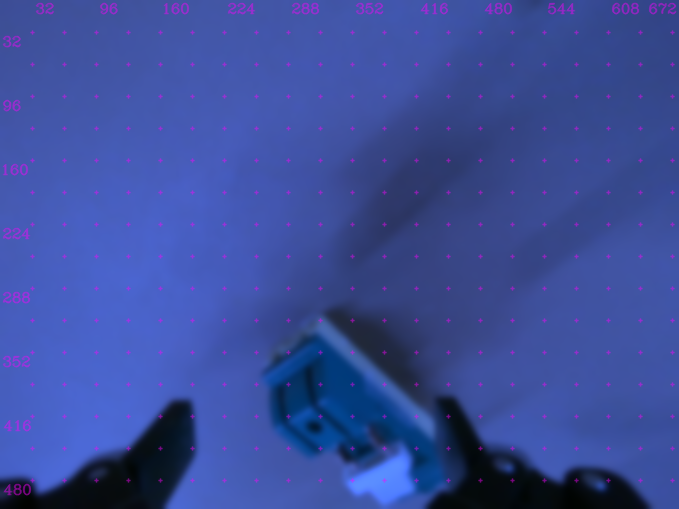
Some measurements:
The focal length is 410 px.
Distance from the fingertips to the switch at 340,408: 4 cm.
